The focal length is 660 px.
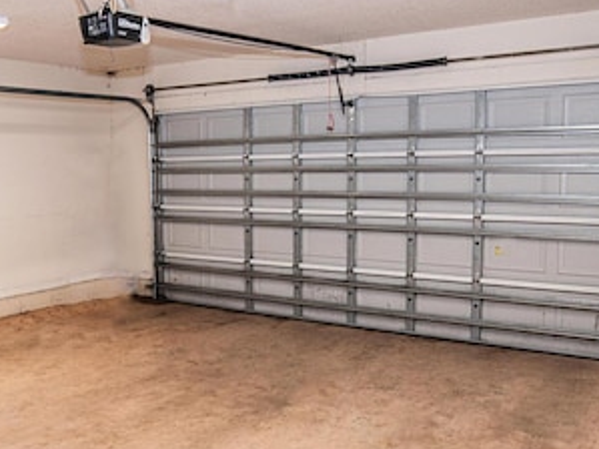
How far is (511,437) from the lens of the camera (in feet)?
12.2

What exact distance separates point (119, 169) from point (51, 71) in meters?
1.34

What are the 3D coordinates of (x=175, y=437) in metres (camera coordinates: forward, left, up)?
(3.57, 0.69, -1.17)

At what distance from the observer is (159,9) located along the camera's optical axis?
4.59m

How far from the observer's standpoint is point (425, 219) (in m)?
5.90

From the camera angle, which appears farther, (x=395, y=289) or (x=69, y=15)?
(x=395, y=289)

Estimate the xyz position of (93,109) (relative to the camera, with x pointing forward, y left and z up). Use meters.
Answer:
(7.43, 2.36, 1.31)

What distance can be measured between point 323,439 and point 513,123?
3155mm

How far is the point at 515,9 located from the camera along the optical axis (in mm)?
4963

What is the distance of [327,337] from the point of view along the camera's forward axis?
5843 mm

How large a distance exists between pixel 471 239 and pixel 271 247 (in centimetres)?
198

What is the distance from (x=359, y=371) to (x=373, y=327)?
4.30 ft

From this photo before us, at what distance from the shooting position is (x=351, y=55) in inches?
241

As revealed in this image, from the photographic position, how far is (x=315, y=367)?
495cm

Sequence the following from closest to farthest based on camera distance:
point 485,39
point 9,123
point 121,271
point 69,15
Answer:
point 69,15 → point 485,39 → point 9,123 → point 121,271

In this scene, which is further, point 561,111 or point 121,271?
point 121,271

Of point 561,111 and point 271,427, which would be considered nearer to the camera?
point 271,427

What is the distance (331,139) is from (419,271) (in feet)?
4.77

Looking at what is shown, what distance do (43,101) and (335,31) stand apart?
10.8ft

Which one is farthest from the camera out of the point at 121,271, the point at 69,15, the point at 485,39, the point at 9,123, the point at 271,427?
the point at 121,271

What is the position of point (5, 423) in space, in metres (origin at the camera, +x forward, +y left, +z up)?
(3.72, 1.73, -1.17)

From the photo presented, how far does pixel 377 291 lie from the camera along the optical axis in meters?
6.13

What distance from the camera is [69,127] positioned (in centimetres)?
715
